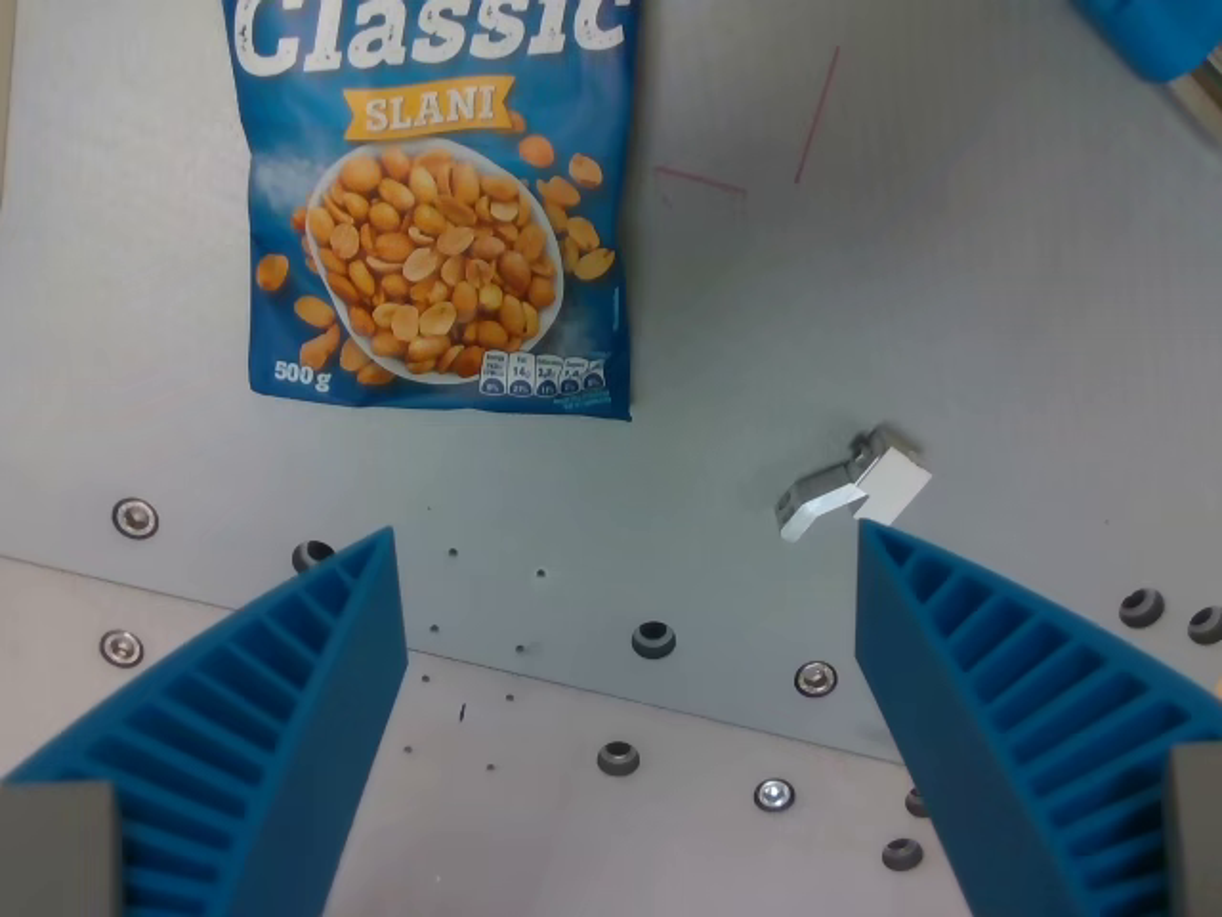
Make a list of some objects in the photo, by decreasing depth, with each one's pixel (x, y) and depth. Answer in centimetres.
small metal bracket: [883, 474], 42.3 cm
blue peanut bag: [436, 186], 37.1 cm

